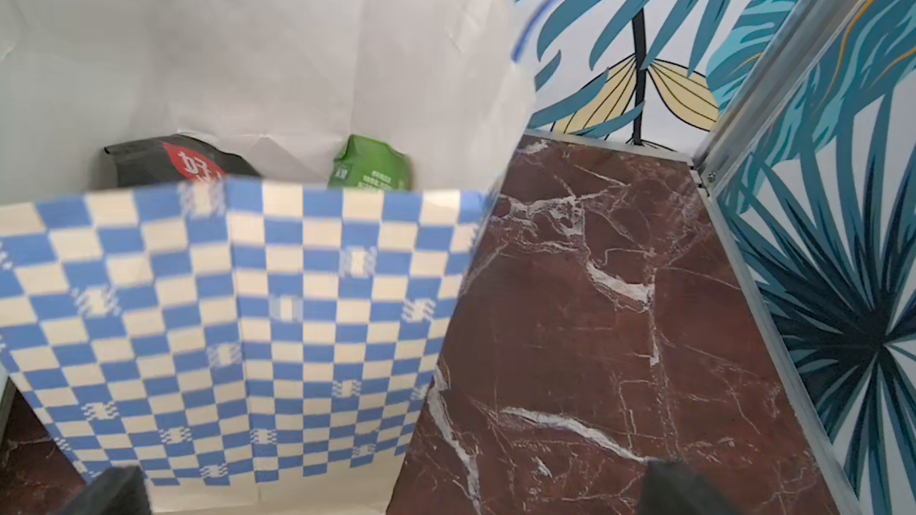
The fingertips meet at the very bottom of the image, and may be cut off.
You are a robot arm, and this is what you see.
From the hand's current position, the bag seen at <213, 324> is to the left.
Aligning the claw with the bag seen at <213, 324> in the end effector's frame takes 0.063 metres left and 0.033 metres down.
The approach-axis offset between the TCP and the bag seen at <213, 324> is 0.081 metres.
